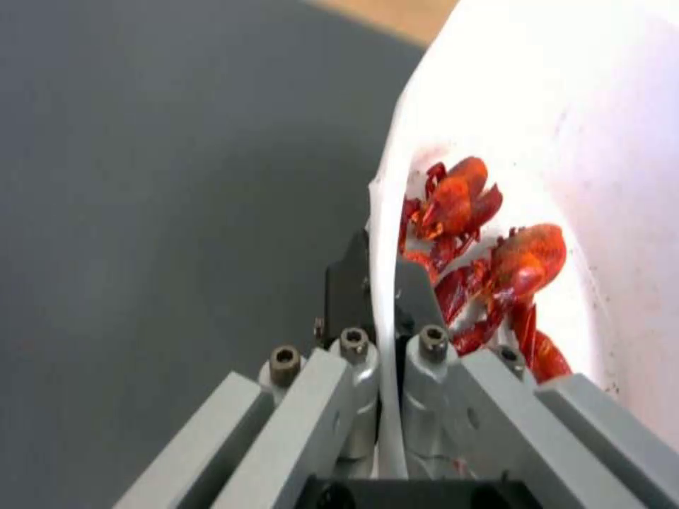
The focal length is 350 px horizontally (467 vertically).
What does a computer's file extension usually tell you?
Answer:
It usually indicates what type of file it is, such as .txt for plain text.
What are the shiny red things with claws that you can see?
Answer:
Crayfish, apparently cooked
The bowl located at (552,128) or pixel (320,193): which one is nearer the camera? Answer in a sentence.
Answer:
Of the bowl located at (552,128) and pixel (320,193), the camera is closer to the bowl located at (552,128).
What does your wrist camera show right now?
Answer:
My gripper's jaws straddle the rim of a white container holding red crayfish, with a dark grey surface beside it.
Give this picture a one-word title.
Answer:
Seafood
